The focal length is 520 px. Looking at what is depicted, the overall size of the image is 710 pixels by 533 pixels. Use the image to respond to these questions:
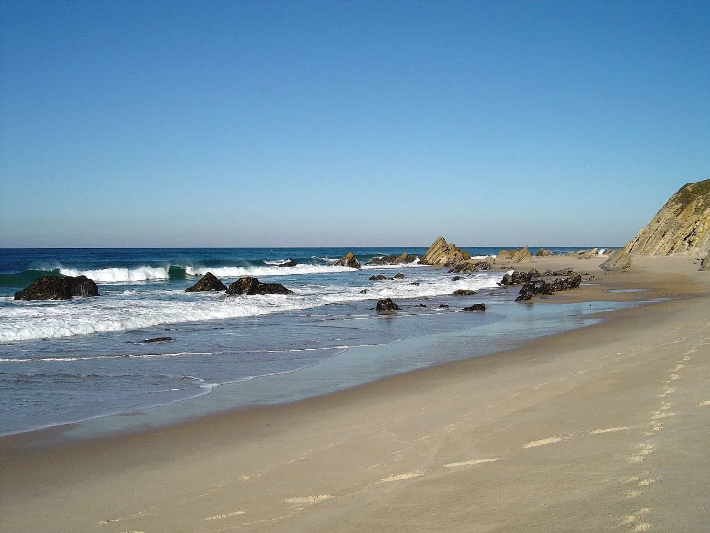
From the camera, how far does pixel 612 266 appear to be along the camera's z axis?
1499 inches

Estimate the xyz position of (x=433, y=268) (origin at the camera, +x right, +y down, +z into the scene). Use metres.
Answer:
(8.62, 0.27, 57.53)

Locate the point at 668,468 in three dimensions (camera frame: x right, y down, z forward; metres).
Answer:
(2.18, 1.41, 3.65)

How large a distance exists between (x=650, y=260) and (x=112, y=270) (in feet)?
142

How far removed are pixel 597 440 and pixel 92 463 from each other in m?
4.64

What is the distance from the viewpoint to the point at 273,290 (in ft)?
82.9

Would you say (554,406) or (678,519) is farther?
(554,406)

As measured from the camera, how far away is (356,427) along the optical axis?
5.84 meters

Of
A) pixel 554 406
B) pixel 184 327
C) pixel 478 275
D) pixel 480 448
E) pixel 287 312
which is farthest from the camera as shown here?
pixel 478 275

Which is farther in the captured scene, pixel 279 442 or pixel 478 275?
pixel 478 275

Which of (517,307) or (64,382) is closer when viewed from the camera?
(64,382)

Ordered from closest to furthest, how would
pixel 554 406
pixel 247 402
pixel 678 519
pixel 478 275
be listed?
1. pixel 678 519
2. pixel 554 406
3. pixel 247 402
4. pixel 478 275

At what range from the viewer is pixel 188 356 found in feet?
35.5

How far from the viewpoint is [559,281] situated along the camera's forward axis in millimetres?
26656

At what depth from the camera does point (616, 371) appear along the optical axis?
7637mm

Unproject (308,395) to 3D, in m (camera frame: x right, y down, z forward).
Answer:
(-0.67, 1.87, 7.61)

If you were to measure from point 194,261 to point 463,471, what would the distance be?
6392 centimetres

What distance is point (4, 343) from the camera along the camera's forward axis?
12.1 m

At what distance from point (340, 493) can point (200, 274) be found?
43612mm

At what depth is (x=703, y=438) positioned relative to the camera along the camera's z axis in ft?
13.8

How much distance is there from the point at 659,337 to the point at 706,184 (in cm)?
4886

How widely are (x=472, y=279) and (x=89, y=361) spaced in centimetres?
2957

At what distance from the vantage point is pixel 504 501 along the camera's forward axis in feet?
11.3
